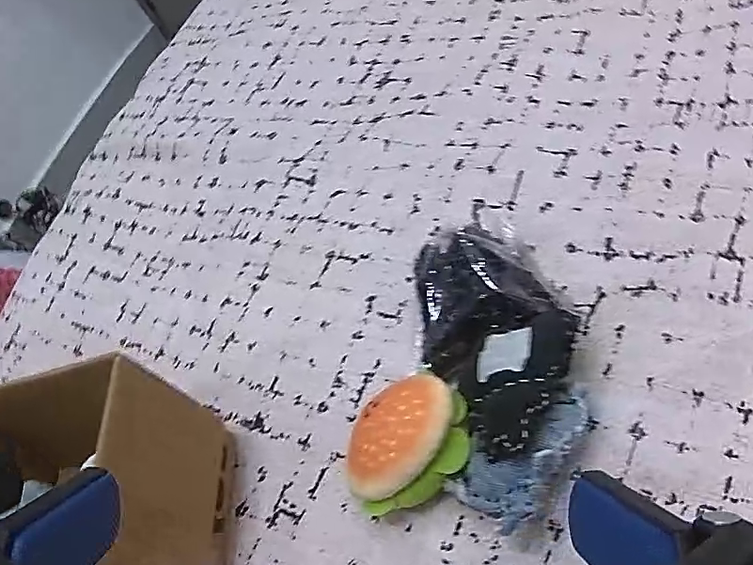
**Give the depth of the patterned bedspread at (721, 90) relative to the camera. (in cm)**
32.3 cm

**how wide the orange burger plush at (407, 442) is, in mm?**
59 mm

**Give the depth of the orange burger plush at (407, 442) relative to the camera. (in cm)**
27.2 cm

